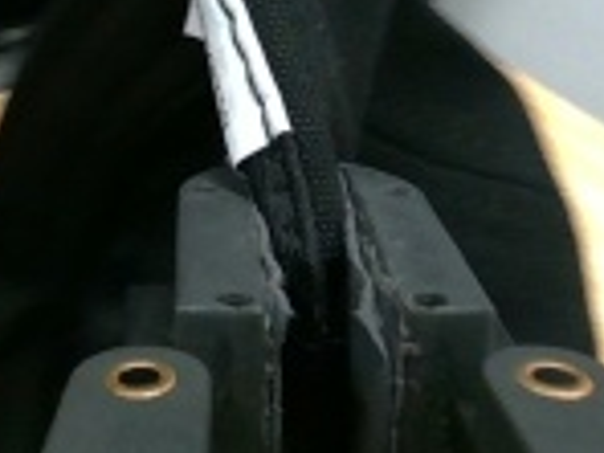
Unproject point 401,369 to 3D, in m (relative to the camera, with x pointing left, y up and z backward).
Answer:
(-0.009, -0.012, -0.080)

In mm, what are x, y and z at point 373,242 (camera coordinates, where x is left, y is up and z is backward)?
(-7, -2, -93)

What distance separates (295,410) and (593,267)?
37.5 cm

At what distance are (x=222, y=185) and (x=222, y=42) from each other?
24 millimetres

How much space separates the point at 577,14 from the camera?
4.869 feet

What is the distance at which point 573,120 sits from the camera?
56.6 centimetres

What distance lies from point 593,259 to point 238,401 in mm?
396

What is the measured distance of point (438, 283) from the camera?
0.278 ft

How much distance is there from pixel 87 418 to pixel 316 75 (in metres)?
0.07

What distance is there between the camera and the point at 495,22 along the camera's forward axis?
1592 mm

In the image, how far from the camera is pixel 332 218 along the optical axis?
4.00 inches

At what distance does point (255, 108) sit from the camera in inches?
4.52

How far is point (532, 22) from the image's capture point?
60.81 inches

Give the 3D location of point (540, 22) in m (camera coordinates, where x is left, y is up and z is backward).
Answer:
(-0.400, 0.347, -1.533)

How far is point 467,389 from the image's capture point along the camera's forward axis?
0.08 metres

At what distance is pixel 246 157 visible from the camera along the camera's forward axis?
0.365 feet
